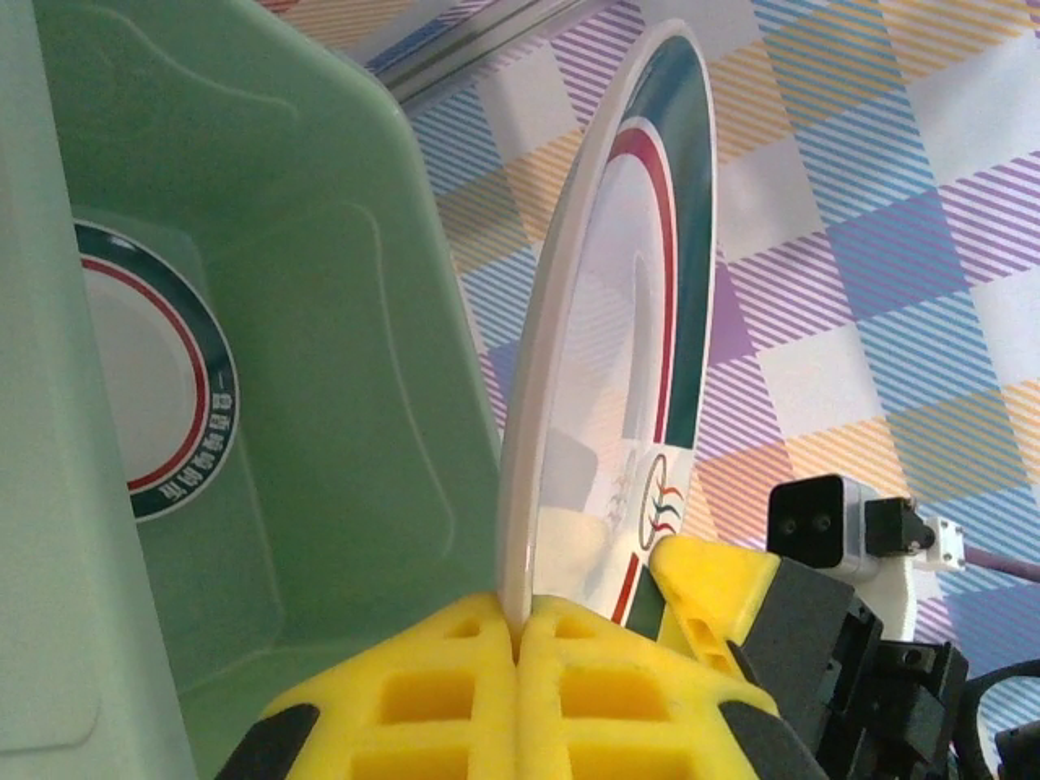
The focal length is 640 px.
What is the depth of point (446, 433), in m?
0.41
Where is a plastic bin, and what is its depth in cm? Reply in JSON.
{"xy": [225, 142], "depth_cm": 38.6}
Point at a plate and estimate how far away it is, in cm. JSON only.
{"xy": [168, 364], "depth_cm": 40.9}
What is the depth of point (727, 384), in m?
0.62
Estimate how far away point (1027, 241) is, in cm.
50.6
